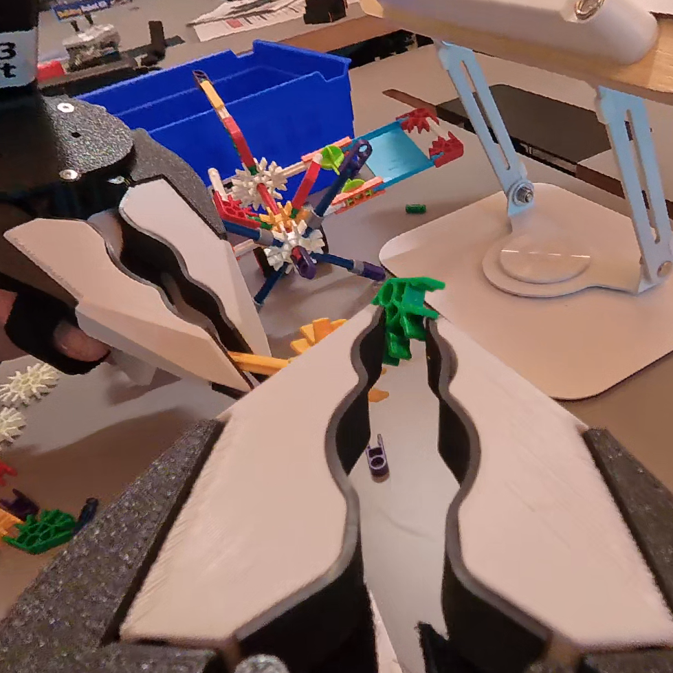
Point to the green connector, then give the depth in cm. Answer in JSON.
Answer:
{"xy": [403, 304], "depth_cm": 14.0}

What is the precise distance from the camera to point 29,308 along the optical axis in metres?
0.222

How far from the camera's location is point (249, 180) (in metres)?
0.403

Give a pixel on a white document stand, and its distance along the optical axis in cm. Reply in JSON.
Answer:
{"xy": [572, 286], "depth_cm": 33.9}

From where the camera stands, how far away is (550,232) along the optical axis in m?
0.397

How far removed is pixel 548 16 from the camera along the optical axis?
0.202m

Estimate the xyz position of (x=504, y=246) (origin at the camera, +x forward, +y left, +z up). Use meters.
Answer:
(0.393, -0.124, 0.064)

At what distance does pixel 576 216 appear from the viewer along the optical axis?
1.332 ft

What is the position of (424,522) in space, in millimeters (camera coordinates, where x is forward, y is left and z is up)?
(246, -42, -86)

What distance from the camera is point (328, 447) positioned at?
0.089 meters

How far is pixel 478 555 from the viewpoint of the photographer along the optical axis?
0.069 m

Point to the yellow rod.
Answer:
(262, 363)

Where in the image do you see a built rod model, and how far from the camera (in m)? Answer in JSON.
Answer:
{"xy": [294, 214], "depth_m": 0.366}

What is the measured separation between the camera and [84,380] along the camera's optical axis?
1.332 feet

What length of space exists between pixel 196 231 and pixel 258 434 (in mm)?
158
